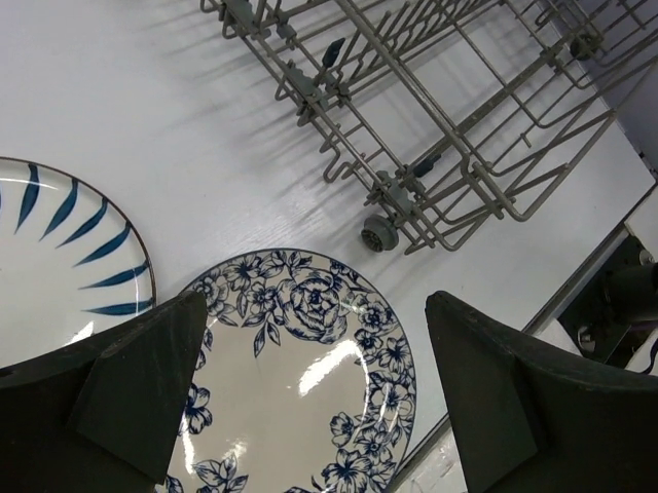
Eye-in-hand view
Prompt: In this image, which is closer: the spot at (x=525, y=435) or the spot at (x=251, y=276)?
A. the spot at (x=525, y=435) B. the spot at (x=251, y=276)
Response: A. the spot at (x=525, y=435)

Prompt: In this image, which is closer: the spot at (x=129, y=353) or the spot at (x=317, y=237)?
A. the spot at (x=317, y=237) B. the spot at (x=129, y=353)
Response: B. the spot at (x=129, y=353)

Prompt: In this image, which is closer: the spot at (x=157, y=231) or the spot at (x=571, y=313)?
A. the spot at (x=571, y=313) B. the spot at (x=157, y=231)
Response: B. the spot at (x=157, y=231)

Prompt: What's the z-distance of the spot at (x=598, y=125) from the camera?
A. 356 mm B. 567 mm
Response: B. 567 mm

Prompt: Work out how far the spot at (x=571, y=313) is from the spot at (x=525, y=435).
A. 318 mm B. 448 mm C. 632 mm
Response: B. 448 mm

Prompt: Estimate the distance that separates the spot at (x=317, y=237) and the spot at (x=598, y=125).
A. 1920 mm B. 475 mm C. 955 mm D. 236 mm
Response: B. 475 mm

